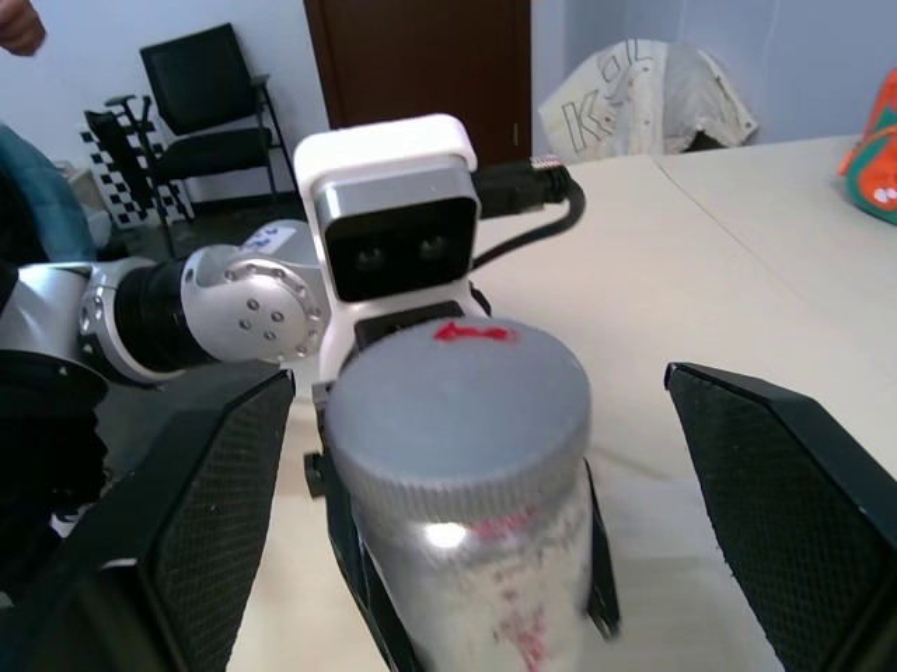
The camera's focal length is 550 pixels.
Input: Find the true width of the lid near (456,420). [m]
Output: 0.049 meters
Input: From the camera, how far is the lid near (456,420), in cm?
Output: 9.7 centimeters
